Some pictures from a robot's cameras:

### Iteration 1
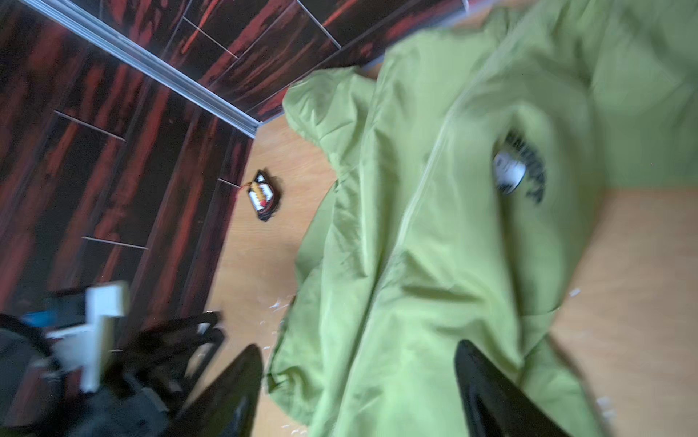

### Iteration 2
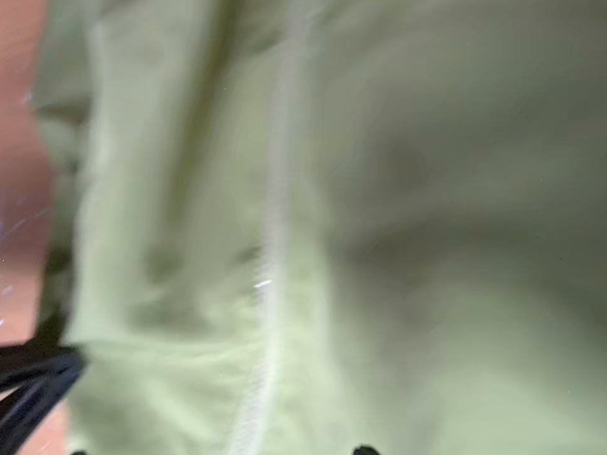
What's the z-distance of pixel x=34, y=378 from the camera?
Close to 148 millimetres.
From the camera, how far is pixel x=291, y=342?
174 millimetres, roughly.
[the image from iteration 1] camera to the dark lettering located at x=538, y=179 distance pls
191 millimetres.
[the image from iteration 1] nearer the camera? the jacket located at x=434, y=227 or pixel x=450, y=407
Pixel x=450, y=407 is in front.
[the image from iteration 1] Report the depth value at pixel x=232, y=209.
I'd say 791 millimetres.
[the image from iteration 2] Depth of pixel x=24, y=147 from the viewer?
Maybe 277 millimetres.
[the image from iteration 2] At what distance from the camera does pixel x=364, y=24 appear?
It's 148 millimetres away.
